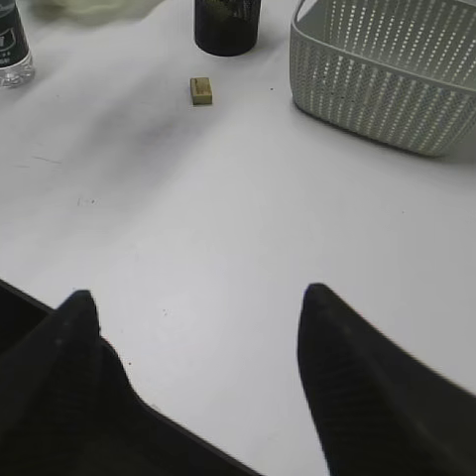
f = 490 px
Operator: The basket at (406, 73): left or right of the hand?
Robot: right
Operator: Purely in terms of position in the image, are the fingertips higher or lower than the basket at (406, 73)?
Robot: lower
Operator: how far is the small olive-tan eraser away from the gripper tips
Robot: about 44.0 cm
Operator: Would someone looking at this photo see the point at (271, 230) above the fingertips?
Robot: yes
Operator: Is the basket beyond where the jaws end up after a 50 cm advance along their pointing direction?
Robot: no
